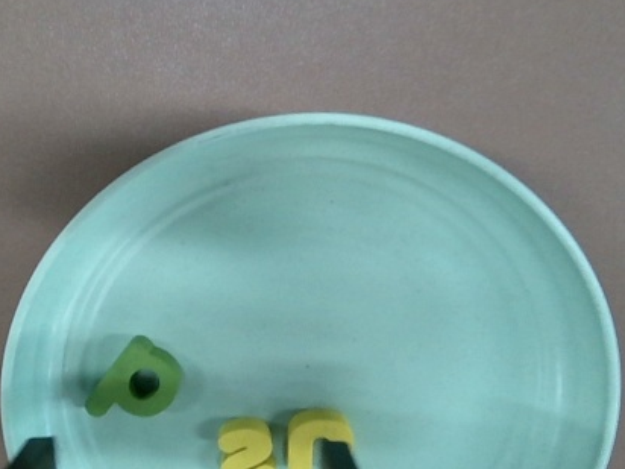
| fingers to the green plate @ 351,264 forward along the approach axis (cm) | 3.8 |
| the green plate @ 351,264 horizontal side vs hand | right |
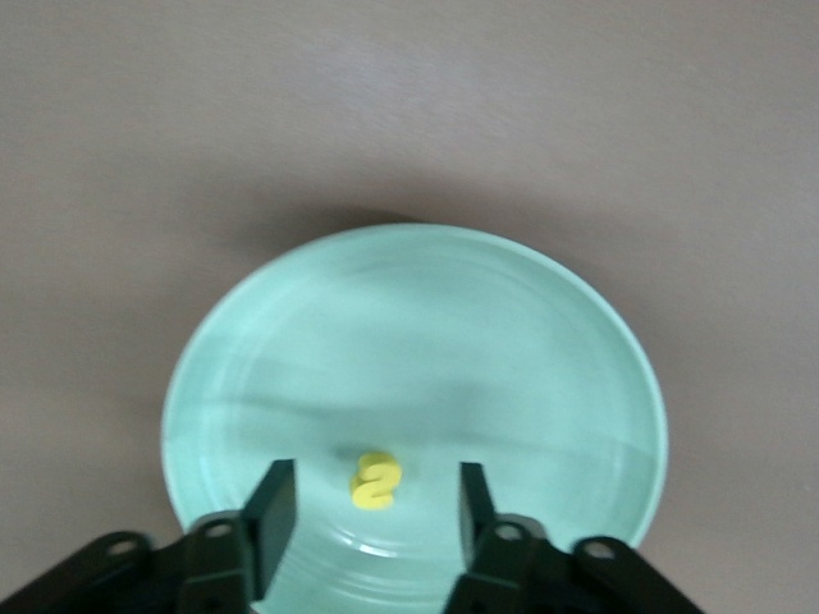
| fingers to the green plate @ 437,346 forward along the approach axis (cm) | 4.2 |
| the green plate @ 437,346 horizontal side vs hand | right |
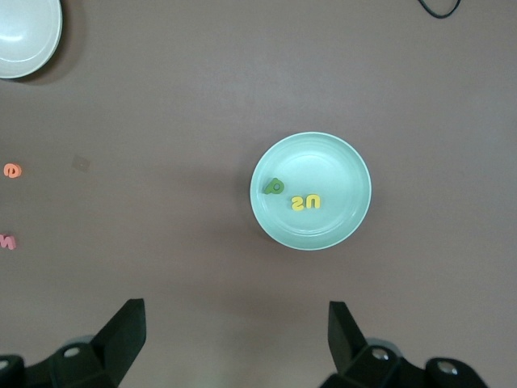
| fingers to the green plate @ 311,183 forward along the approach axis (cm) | 37.1 |
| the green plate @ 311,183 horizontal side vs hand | right |
